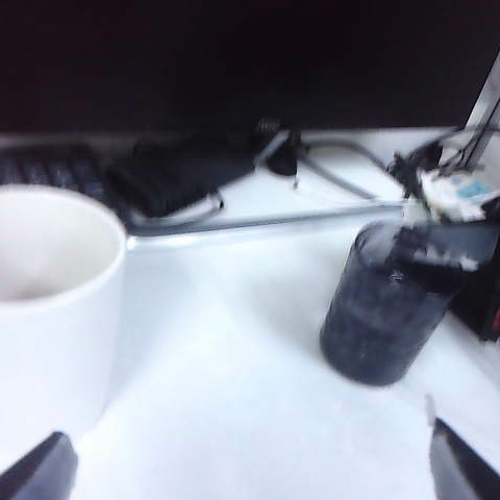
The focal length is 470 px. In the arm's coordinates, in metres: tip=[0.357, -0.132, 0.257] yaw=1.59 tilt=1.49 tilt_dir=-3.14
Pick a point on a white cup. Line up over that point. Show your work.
White cup: pixel (38, 257)
Where the gripper would land: below the image
Error right in the image ≈ -0.112 m
Error up in the image ≈ 0.148 m
Image right, in the arm's axes = (cos(yaw), sin(yaw)) = (cos(1.59), sin(1.59)) = (-0.019, 1.000)
Image up, in the arm's axes = (-sin(yaw), cos(yaw)) = (-1.000, -0.019)
Move = error right × image right + error up × image up = -0.112 × (-0.019, 1.000) + 0.148 × (-1.000, -0.019) = (-0.146, -0.115) m
Target = tip + move = (0.357, -0.132) + (-0.146, -0.115) = (0.211, -0.247) m
Length of the move = √((-0.146)² + (-0.115)²) = 0.186 m
Lined up to begin with (within 0.02 m)? 0.186 ≥ 0.02, so no
